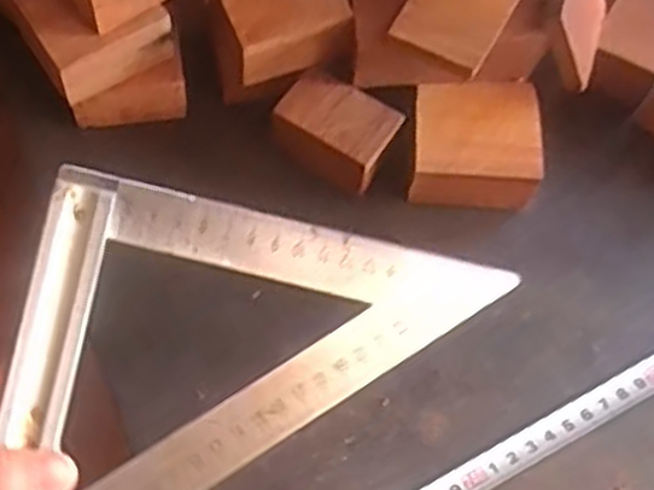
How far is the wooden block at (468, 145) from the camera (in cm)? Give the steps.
Edge pixels: (413, 145), (543, 145)
True size ≈ 6.4 cm
Size in the image = 543 - 413 = 130 px
Focal length ≈ 850 px
Distance = focal length × true size / size in the image = 850 × 6.4 / 130 = 41.8 cm
